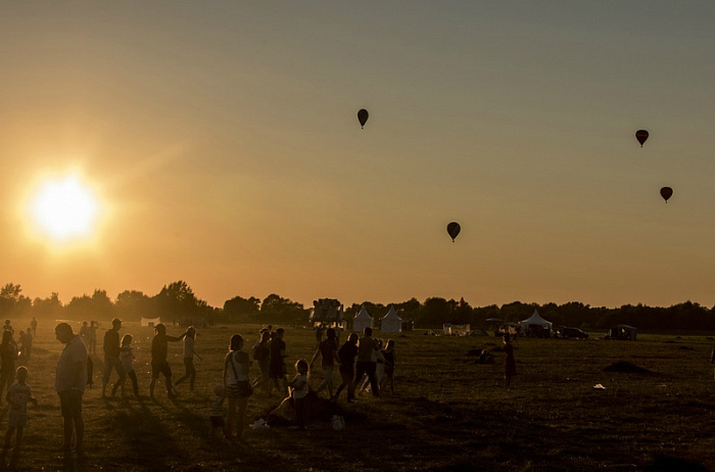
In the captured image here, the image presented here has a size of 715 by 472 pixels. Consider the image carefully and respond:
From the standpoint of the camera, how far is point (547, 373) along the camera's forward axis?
38.9 metres

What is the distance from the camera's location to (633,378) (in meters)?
36.8

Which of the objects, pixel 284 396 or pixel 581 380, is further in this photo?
pixel 581 380

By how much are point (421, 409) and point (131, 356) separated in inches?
364

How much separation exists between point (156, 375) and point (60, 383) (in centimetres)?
983

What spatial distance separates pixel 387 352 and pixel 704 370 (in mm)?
25184

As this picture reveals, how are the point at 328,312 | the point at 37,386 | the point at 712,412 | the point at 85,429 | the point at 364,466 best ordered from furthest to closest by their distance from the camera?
the point at 328,312, the point at 37,386, the point at 712,412, the point at 85,429, the point at 364,466

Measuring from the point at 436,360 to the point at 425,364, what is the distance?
4269 millimetres

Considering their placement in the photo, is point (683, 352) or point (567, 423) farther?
point (683, 352)

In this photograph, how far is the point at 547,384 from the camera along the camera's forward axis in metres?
32.5

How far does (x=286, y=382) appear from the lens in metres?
24.8

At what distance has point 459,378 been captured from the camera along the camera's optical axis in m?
34.9

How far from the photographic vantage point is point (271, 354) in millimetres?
25609

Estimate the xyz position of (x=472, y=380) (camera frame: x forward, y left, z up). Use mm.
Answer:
(34062, -4839, -6086)

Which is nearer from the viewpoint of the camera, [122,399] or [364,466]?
[364,466]

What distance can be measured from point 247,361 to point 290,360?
3052cm

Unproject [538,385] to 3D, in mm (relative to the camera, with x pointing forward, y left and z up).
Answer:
(31859, -7141, -5894)

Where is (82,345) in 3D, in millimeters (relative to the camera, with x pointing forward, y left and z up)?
(15875, 5403, -2155)

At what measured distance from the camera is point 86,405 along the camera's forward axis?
23.7 metres

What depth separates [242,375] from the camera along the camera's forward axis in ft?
55.0

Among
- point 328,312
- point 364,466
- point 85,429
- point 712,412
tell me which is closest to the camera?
point 364,466

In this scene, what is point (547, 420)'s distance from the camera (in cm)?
2156

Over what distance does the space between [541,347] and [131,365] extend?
165 feet
